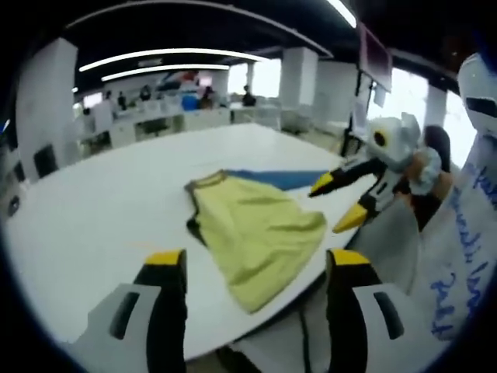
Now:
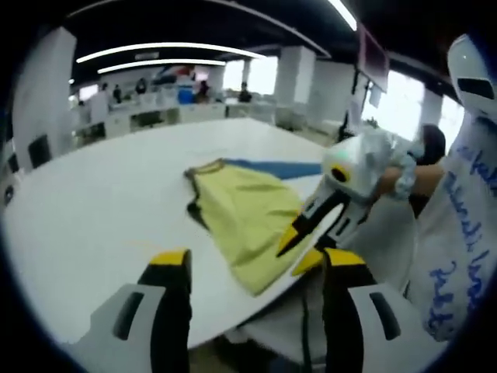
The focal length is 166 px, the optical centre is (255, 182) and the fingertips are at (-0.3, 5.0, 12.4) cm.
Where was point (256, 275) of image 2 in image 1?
[254, 293]
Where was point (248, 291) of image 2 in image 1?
[244, 310]
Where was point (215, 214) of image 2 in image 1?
[214, 230]
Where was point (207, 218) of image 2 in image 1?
[206, 234]
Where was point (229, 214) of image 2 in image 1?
[228, 230]
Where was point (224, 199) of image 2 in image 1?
[223, 214]
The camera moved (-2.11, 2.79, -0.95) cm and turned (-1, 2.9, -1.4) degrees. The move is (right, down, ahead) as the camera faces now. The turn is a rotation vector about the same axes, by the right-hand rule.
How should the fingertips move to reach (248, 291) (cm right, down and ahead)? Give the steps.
In image 1: (244, 310)
Lens distortion: too large to triangulate
Depth ≈ 22.5 cm
Right of the camera ≈ -1.1 cm
Down from the camera ≈ 17.7 cm
Offset = (right, down, depth) - fingertips = (-1.1, 17.7, 22.5) - (-0.3, 5.0, 12.4) = (-0.8, 12.7, 10.1) cm
Would the fingertips close on that exact spot? no
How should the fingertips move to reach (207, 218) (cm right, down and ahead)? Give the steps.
In image 1: (206, 234)
Lens distortion: too large to triangulate
Depth ≈ 34.8 cm
Right of the camera ≈ -10.4 cm
Down from the camera ≈ 8.0 cm
Offset = (right, down, depth) - fingertips = (-10.4, 8.0, 34.8) - (-0.3, 5.0, 12.4) = (-10.1, 3.0, 22.4) cm
Would the fingertips close on that exact spot? no
